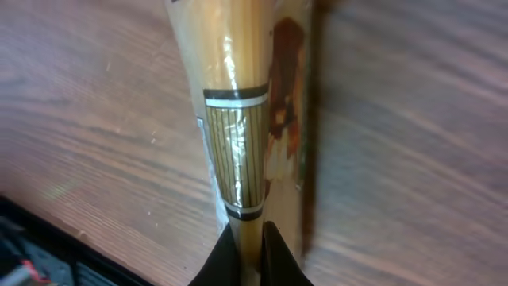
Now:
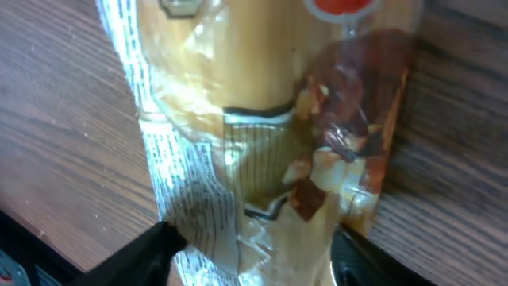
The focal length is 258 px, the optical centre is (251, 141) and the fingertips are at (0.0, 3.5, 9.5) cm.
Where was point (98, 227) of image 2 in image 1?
[150, 223]
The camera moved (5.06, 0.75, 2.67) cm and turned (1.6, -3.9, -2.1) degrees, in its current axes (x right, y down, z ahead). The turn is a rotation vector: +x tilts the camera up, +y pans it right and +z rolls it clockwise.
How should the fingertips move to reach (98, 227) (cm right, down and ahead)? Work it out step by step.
Same point in image 1: (150, 223)
Lens distortion: small
Corrected for the turn = (150, 223) rotated by (-1.6, 3.9, 2.1) degrees = (166, 226)
Parallax in x = 166 - 98 = 68 px
Pixels from centre = 166 - 251 = -85 px
Depth = (focal length × move right - pixels from centre × move ahead) / parallax = (258 × 5.06 - (-85) × 2.67) / 68 = (1305.48 - (-226.95)) / 68 = 1532.43 / 68 = 22.5 cm
Right of the camera ≈ -13.5 cm
Down from the camera ≈ 7.6 cm
From the fingertips = (right, down, depth) - fingertips = (-13.5, 7.6, 22.5) - (0.0, 3.5, 9.5) = (-13.5, 4.1, 13.0) cm
If I closed now, would that point be between the fingertips? no
